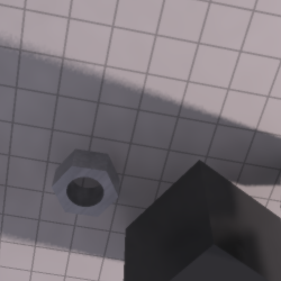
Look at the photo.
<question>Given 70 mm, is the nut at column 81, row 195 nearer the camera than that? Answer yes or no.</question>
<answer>No.</answer>
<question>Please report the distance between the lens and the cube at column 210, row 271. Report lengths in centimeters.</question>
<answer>12.5 cm from the camera.</answer>
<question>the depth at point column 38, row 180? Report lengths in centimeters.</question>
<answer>Maybe 15.3 cm.</answer>
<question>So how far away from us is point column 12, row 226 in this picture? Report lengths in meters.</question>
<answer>Maybe 0.162 m.</answer>
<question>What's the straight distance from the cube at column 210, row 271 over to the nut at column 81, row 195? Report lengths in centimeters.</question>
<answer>About 4.5 cm, straight-line.</answer>
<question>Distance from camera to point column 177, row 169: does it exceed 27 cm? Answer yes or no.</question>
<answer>No.</answer>
